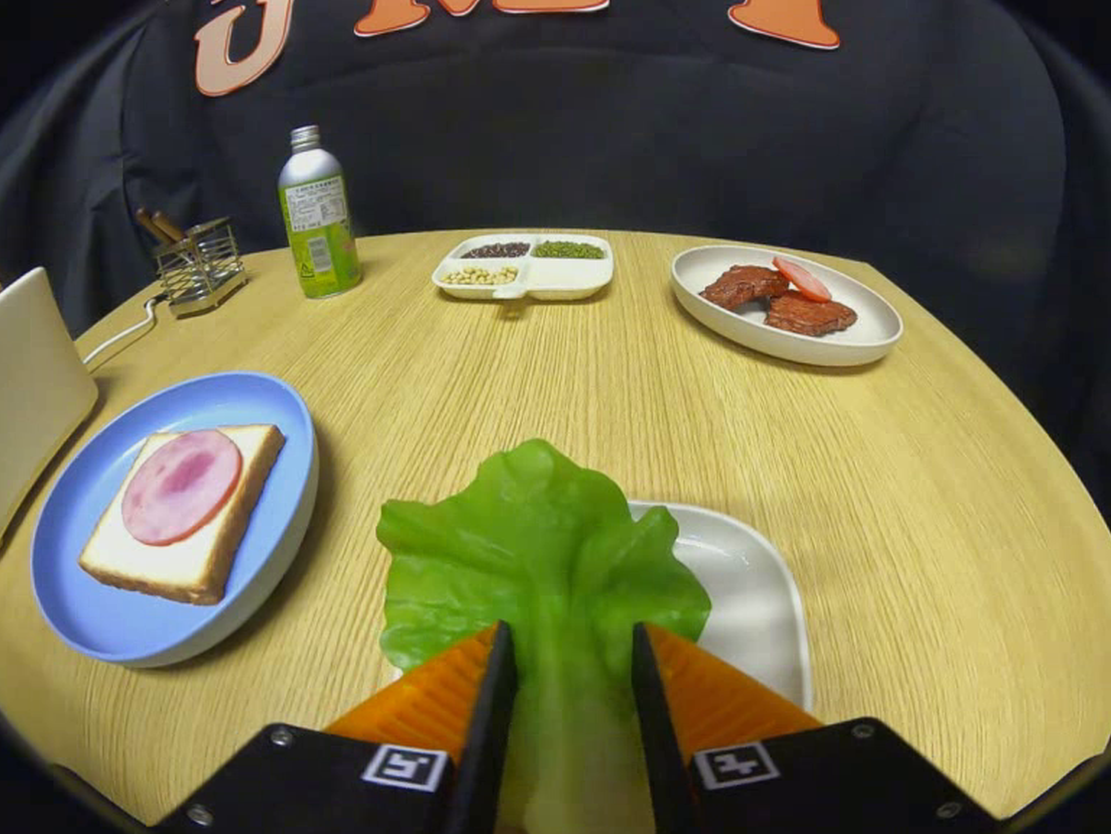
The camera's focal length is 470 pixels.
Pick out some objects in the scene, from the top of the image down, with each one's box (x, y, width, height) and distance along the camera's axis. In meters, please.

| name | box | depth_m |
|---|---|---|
| green bottle | [277, 126, 84, 172] | 0.315 |
| white divided tray | [432, 231, 182, 70] | 0.377 |
| white plate | [672, 244, 231, 122] | 0.329 |
| brown meat piece | [701, 266, 89, 45] | 0.339 |
| brown meat piece | [766, 293, 91, 44] | 0.327 |
| white plate | [630, 500, 183, 213] | 0.155 |

